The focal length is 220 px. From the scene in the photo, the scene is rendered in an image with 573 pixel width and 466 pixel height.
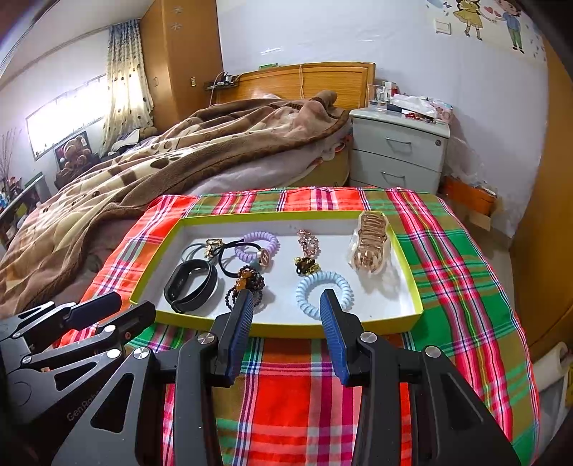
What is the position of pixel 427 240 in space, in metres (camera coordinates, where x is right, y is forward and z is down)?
(0.193, 0.253, -0.001)

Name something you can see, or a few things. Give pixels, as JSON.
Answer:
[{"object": "blue coil tie", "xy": [302, 293]}]

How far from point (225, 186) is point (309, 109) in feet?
1.71

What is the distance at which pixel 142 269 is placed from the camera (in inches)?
10.18

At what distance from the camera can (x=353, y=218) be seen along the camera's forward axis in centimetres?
26.7

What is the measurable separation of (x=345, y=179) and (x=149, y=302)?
0.91 metres

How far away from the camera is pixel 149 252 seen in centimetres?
28.7

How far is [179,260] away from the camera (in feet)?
0.87

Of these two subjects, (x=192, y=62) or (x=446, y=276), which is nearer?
(x=446, y=276)

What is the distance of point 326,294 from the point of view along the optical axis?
11.3 cm

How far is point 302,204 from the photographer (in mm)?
333

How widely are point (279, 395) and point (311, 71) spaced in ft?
4.90

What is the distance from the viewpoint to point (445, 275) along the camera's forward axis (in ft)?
0.68

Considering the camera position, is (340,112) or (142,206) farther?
(340,112)

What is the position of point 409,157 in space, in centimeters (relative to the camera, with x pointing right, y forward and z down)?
(46.7, 68.8, -31.0)

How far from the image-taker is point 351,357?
2.78 inches

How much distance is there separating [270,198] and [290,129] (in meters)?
0.69

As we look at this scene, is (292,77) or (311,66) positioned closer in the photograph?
(311,66)
